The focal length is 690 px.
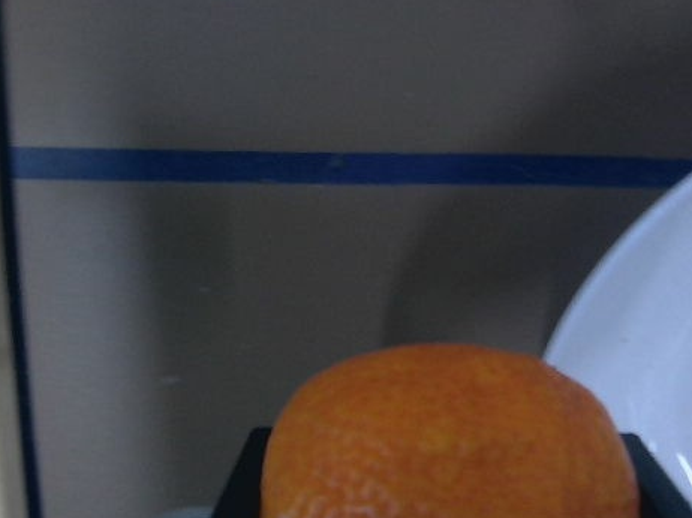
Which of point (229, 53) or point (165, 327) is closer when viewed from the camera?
point (229, 53)

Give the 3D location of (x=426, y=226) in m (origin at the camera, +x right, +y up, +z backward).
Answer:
(0.026, 0.010, -0.221)

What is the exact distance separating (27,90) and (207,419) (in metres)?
0.12

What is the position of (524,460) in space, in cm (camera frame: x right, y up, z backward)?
(3.0, -3.4, -11.8)

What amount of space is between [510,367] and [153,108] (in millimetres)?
132

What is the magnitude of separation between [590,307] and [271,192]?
3.98 inches

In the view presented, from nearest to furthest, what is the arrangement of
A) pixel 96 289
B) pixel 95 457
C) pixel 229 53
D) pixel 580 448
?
pixel 580 448 < pixel 229 53 < pixel 96 289 < pixel 95 457

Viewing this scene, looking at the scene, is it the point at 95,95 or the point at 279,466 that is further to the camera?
the point at 95,95

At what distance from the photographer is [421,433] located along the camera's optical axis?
0.394ft

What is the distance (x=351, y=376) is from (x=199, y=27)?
118mm

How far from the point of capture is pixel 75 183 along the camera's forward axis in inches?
8.49

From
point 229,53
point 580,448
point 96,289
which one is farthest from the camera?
point 96,289

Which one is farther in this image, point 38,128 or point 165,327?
point 165,327

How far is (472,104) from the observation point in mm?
207

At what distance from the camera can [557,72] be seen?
0.670 feet

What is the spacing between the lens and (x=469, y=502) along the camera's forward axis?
113 millimetres

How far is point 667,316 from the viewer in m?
0.21

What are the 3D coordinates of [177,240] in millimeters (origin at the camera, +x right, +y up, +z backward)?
(-53, 6, -222)

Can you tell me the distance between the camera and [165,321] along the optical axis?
23.2 centimetres

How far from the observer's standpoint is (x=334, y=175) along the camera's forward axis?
21.5 centimetres

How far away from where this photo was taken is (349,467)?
118 millimetres

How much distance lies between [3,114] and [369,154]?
0.356 ft

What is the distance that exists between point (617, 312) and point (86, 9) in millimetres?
175
